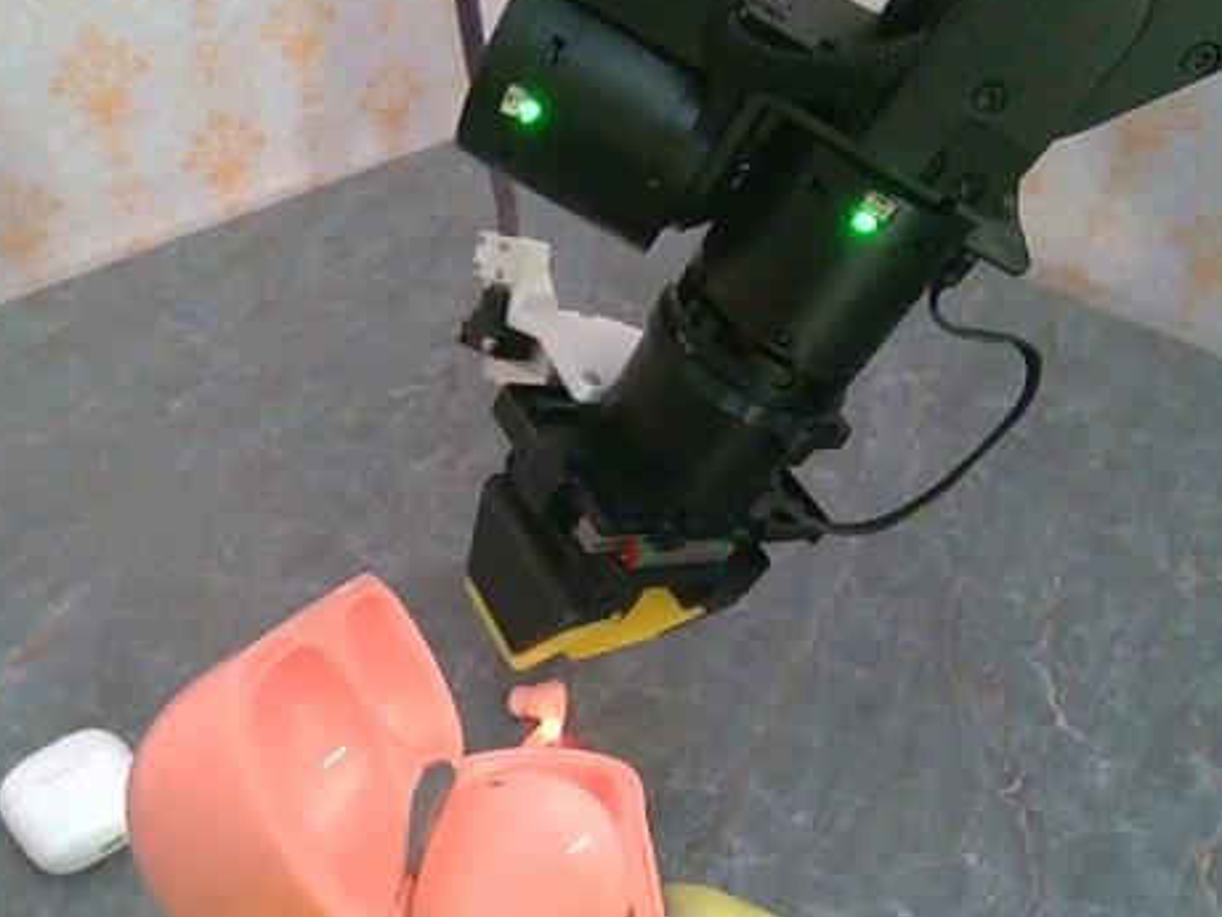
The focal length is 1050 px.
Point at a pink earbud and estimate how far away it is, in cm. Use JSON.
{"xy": [524, 889], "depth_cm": 6.8}
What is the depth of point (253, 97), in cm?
66.2
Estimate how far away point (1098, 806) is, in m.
0.378
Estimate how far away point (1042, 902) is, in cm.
35.0
